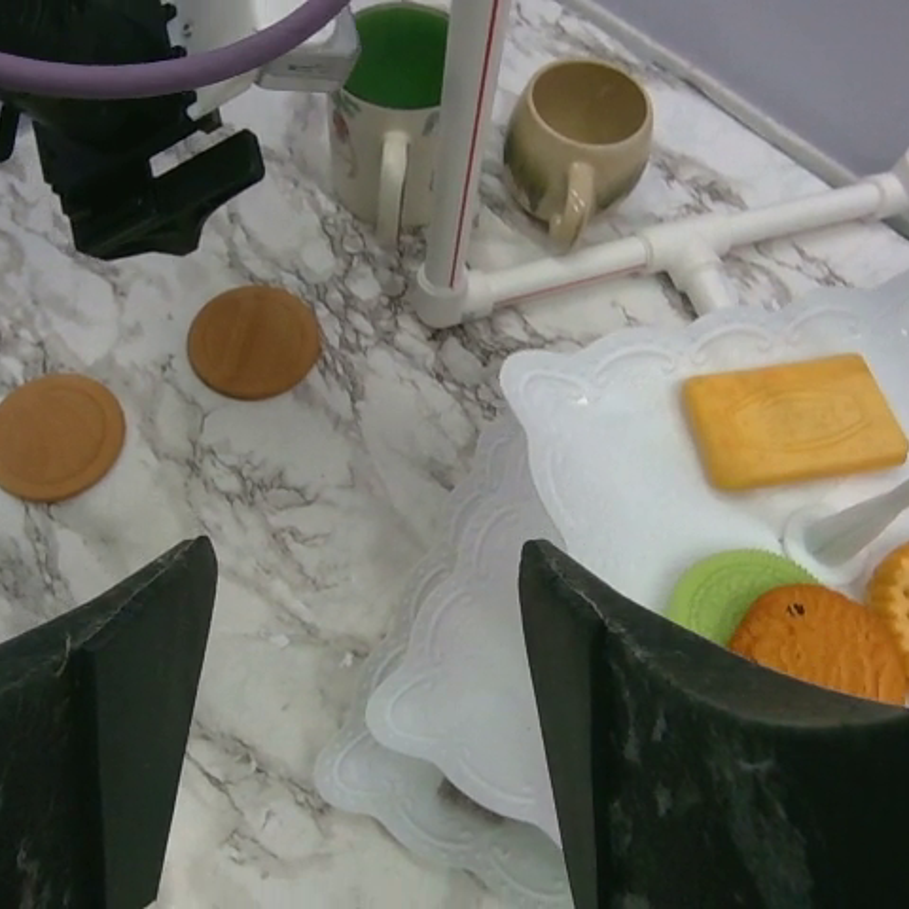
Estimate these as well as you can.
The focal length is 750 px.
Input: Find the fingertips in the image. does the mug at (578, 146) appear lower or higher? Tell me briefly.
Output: The mug at (578, 146) is higher in the image.
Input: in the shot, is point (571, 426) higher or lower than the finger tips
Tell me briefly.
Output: Point (571, 426) is higher in the shot.
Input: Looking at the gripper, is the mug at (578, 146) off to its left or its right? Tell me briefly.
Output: The mug at (578, 146)? right.
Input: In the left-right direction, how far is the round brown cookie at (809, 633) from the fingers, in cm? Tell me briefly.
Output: Approximately 10.7cm to the right.
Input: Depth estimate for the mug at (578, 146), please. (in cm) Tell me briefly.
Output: Somewhere near 47.9cm.
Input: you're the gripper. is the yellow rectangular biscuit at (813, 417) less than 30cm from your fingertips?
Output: yes
